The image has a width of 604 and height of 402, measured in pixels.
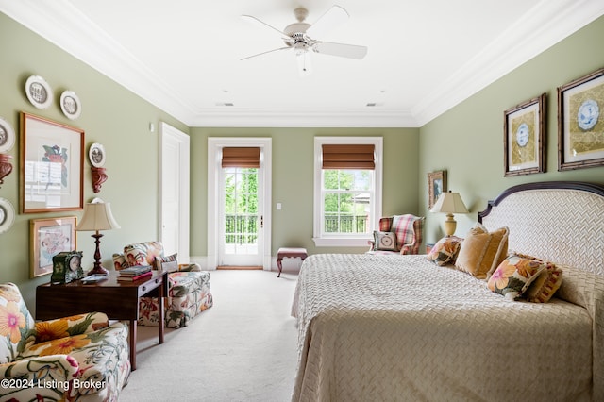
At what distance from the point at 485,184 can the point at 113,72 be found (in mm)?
4208

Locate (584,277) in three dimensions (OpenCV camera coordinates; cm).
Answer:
(177, 48, 200)

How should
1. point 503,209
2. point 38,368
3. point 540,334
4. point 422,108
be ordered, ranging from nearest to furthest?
point 38,368, point 540,334, point 503,209, point 422,108

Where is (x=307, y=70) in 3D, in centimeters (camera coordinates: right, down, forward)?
(5, -129, 315)

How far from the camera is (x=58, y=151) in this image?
2.67 metres

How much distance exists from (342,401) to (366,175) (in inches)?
179

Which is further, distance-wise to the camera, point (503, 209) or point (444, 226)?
point (444, 226)

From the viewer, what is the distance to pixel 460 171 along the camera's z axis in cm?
420

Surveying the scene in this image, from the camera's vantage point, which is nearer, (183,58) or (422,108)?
(183,58)

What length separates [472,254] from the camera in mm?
2762

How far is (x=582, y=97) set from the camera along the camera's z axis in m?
2.31

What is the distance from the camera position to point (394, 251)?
4980mm

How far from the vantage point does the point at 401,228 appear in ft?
16.9

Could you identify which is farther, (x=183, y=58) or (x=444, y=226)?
(x=444, y=226)

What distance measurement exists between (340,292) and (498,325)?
3.05ft

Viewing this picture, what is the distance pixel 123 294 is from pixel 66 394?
3.16 feet

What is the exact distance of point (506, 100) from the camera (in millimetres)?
3232

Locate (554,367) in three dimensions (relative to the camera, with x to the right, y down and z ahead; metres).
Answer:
(1.39, 0.91, 1.76)

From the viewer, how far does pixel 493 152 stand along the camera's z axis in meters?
3.45

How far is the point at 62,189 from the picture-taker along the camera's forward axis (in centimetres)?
271

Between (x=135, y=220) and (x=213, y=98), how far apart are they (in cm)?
219

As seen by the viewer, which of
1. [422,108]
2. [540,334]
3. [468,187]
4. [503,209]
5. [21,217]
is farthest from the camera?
[422,108]

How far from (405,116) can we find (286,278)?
3.46m
